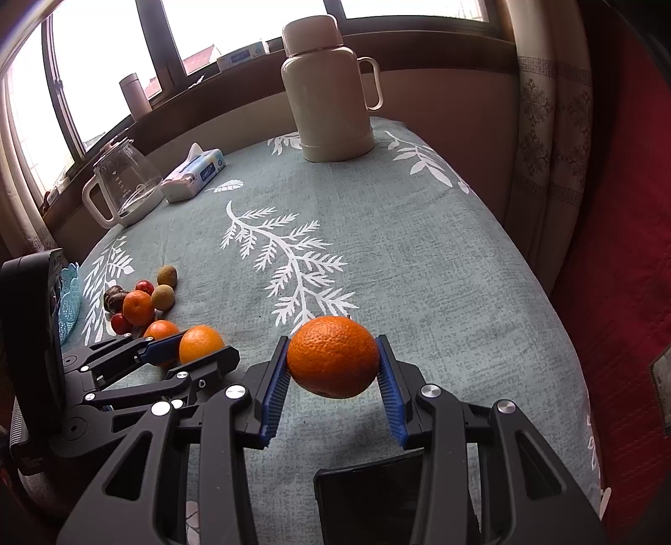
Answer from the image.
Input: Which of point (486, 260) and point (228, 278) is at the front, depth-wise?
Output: point (486, 260)
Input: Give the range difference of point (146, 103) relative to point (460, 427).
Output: ~418mm
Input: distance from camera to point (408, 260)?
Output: ~207mm
